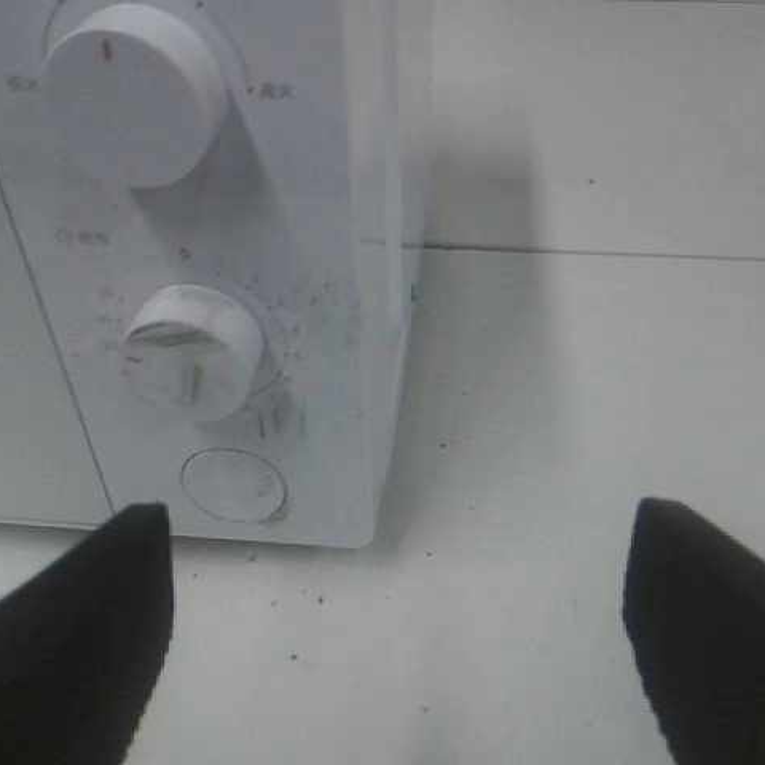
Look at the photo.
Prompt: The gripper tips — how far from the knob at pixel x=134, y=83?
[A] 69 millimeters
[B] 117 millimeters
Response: [B]

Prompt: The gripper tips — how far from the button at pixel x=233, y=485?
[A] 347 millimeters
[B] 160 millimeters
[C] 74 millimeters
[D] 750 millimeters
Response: [B]

